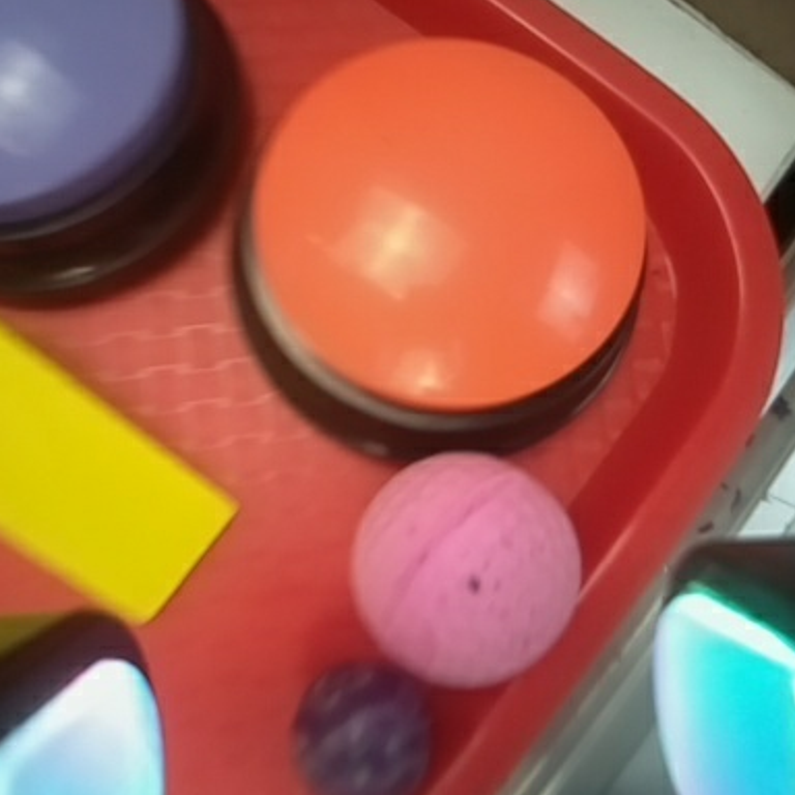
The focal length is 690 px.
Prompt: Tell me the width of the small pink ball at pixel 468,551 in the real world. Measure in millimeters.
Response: Best guess: 39 mm.

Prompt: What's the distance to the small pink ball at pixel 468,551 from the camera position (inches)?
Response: The camera is 4.3 in from the small pink ball at pixel 468,551.

